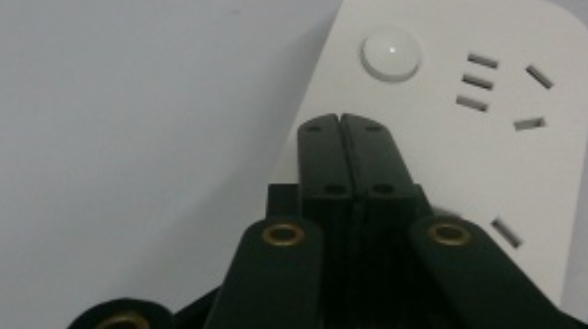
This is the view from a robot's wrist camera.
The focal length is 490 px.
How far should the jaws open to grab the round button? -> ~1.4 cm
